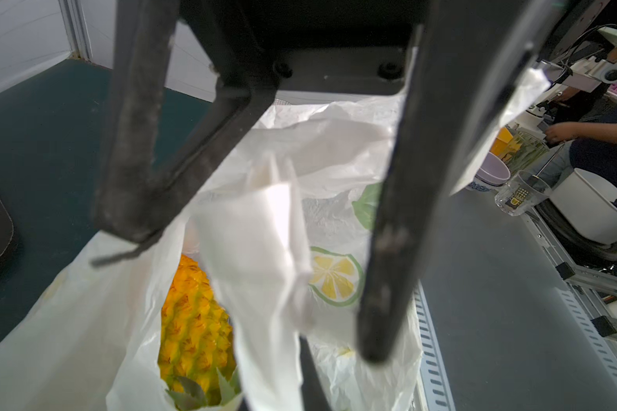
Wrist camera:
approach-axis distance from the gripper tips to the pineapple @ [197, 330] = 0.095 meters
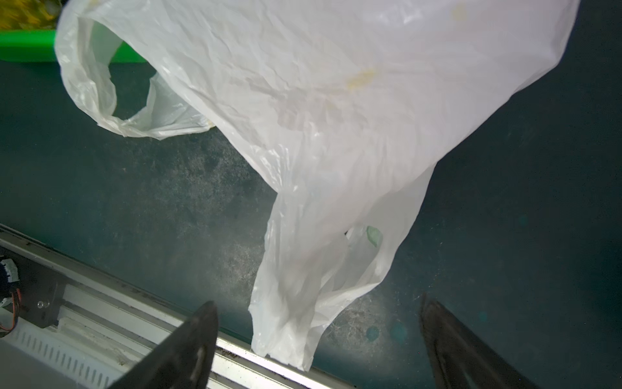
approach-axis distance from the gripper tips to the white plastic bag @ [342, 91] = 0.078 meters
